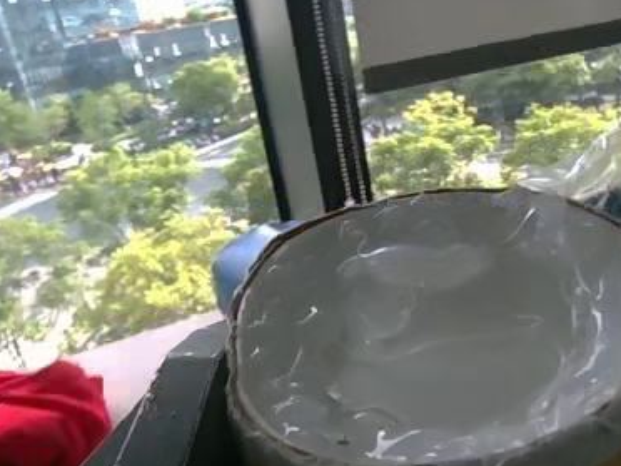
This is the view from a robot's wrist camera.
Question: Answer this for the image: point (471, 22) closer to the camera than point (483, 319)? Answer yes or no.
Answer: no

Question: Say the depth of point (456, 393). Roughly is fine.
Answer: About 3 inches from the camera.

Question: How far back from point (513, 256) is point (364, 19) along the optical axis? Roughly is fine.
Answer: Point (364, 19) is 23 inches farther back.

Question: What's the range from the camera to point (354, 126)? Roughly is fine.
Answer: Around 26 inches.

Question: Between point (414, 396) and point (513, 256), what's the distance? Roughly is fine.
Answer: Roughly 1 inch in a straight line.

Question: Is point (414, 396) at less than 2 inches from the camera? Answer yes or no.
Answer: no

Question: In three-dimensional space, how far apart are point (364, 19) and point (483, 319)? Roughly is fine.
Answer: Estimated: 24 inches.

